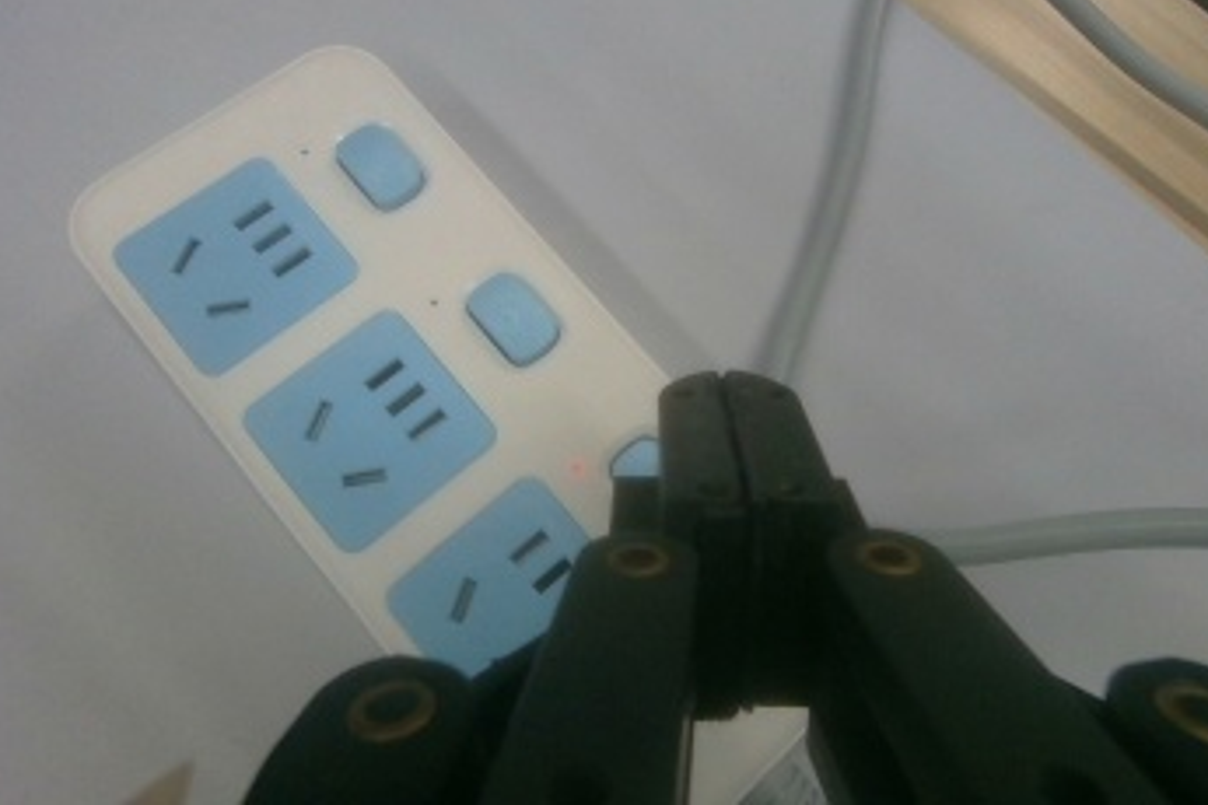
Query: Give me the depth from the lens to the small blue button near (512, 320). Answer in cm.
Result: approx. 14.8 cm
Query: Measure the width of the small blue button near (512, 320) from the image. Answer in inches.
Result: approx. 0.5 in
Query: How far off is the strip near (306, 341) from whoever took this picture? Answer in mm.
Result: approx. 143 mm
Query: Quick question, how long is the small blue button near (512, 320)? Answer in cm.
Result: approx. 1.9 cm
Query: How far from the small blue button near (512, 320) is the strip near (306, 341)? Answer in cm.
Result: approx. 3.9 cm
